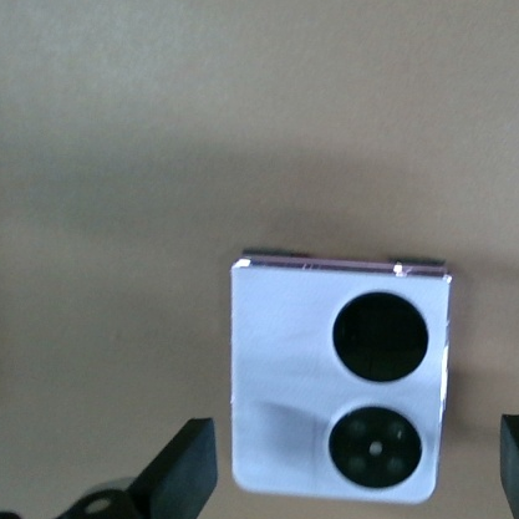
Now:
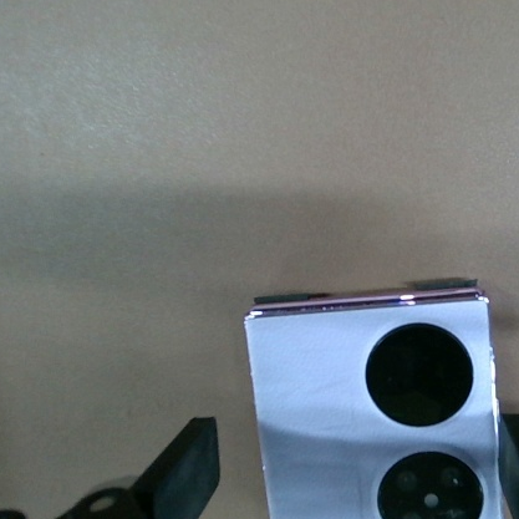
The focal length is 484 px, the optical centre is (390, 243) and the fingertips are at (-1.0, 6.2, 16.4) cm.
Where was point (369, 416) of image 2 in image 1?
[331, 367]
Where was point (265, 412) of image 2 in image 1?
[240, 351]
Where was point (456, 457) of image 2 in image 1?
[402, 414]
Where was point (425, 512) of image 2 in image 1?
[368, 458]
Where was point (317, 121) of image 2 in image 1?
[322, 96]
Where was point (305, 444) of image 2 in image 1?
[271, 384]
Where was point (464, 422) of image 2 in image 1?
[415, 384]
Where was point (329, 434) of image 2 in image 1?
[293, 378]
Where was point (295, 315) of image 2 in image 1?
[277, 270]
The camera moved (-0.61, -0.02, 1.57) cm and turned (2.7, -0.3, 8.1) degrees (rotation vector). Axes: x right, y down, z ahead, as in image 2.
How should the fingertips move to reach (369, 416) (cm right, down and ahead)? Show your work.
Same point in image 1: (331, 367)
Lens distortion: small
Without the rotation = (331, 367) rotated by (-2.7, 0.3, -8.1) degrees = (353, 399)
Parallax in y = 399 - 416 = -17 px
Pixels from centre = 399 - 243 = 156 px
Depth = (focal length * move down - pixels from centre * move ahead) / parallax = (484 * (-0.02) - 156 * 1.57) / (-17) = (-9.68 - 244.92) / (-17) = -254.6 / (-17) = 15.0 cm
Right of the camera = (x - centre x) * depth / focal length = (369 - 390) * 15.0 / 484 = -0.7 cm
Down from the camera = (y - centre y) * depth / focal length = (416 - 243) * 15.0 / 484 = 5.4 cm
Offset = (right, down, depth) - fingertips = (-0.7, 5.4, 15.0) - (-1.0, 6.2, 16.4) = (0.3, -0.8, -1.4) cm
Between the fingers? yes
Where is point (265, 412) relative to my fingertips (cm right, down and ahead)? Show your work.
Same point in image 1: (240, 351)
Lens distortion: small
Without the rotation = (240, 351) rotated by (-2.7, 0.3, -8.1) degrees = (259, 395)
Parallax in y = 395 - 412 = -17 px
Pixels from centre = 395 - 243 = 152 px
Depth = (focal length * move down - pixels from centre * move ahead) / parallax = (484 * (-0.02) - 152 * 1.57) / (-17) = (-9.68 - 238.64) / (-17) = -248.32 / (-17) = 14.6 cm
Right of the camera = (x - centre x) * depth / focal length = (265 - 390) * 14.6 / 484 = -3.8 cm
Down from the camera = (y - centre y) * depth / focal length = (412 - 243) * 14.6 / 484 = 5.1 cm
Offset = (right, down, depth) - fingertips = (-3.8, 5.1, 14.6) - (-1.0, 6.2, 16.4) = (-2.8, -1.1, -1.8) cm
Between the fingers? maybe
